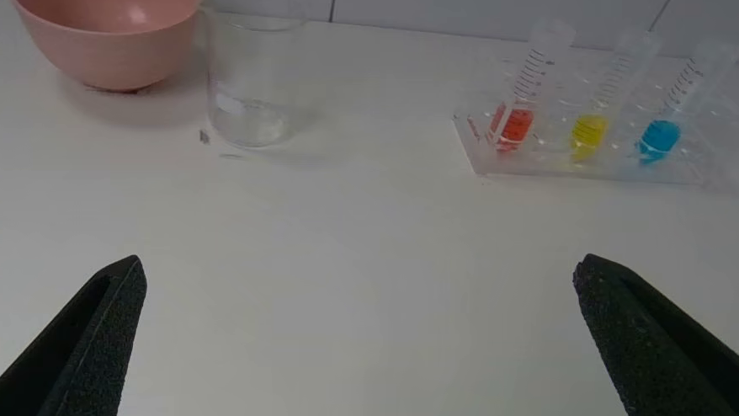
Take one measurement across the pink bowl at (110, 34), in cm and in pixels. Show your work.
Real size: about 12.1 cm
Edges: (34, 40), (191, 40)
Size in the image = 191 - 34 = 157 px
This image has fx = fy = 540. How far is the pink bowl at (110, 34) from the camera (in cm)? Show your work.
Depth = focal length * real size / size in the image = 540 * 12.1 / 157 = 41.6 cm
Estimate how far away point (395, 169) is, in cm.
45.6
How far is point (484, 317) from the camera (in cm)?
37.6
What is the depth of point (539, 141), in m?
0.496
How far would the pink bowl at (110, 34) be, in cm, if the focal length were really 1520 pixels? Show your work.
Depth = focal length * real size / size in the image = 1520 * 12.1 / 157 = 117.1 cm
